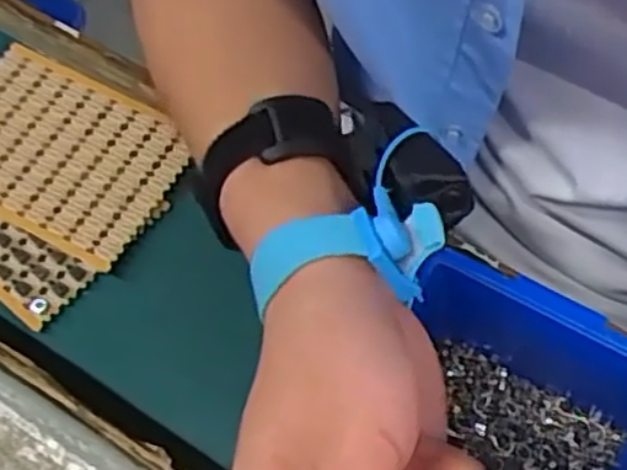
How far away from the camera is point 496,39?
332 mm

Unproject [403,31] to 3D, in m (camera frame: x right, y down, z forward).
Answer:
(0.039, -0.085, 0.362)

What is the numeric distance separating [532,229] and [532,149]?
0.05 m

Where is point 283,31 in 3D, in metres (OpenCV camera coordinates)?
(-0.012, -0.086, 0.374)

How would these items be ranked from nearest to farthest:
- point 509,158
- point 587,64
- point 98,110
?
1. point 587,64
2. point 509,158
3. point 98,110

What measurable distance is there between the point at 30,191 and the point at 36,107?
5.2cm

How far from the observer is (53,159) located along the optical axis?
0.45 m

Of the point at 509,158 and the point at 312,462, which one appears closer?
the point at 312,462

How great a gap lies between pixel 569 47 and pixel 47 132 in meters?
0.27

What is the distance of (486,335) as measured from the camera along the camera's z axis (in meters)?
0.36

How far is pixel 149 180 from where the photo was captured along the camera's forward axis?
17.14 inches

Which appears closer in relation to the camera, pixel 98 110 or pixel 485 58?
pixel 485 58

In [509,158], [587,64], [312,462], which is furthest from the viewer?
[509,158]

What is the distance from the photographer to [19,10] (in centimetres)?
48.6

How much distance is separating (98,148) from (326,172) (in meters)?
0.18

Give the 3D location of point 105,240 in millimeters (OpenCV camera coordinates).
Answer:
(-100, 4, 422)

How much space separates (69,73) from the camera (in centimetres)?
47.8

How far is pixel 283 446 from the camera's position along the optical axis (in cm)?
24.0

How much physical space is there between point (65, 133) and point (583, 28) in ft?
0.88

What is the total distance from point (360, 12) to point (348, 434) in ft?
0.64

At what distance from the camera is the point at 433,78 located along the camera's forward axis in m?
0.38

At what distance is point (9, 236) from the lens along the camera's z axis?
0.43m
